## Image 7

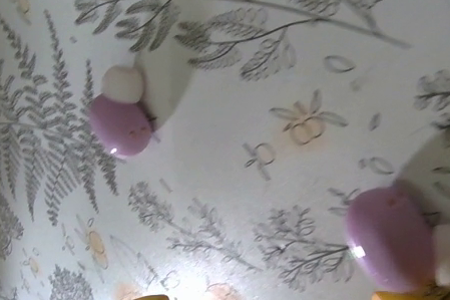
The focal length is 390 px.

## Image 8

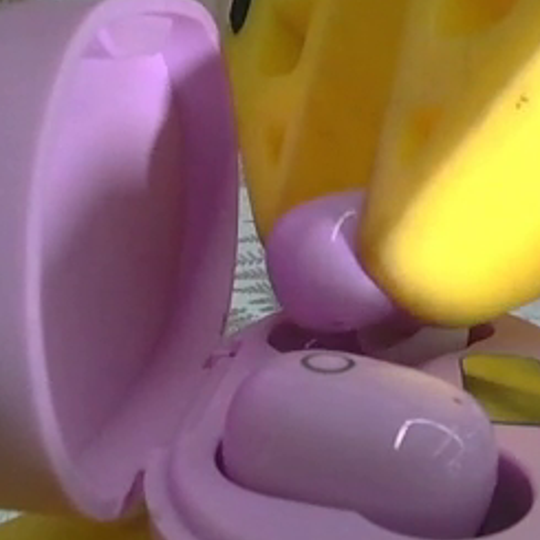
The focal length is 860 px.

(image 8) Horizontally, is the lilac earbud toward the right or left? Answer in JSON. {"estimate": "right"}
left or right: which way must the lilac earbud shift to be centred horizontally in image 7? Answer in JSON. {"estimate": "right"}
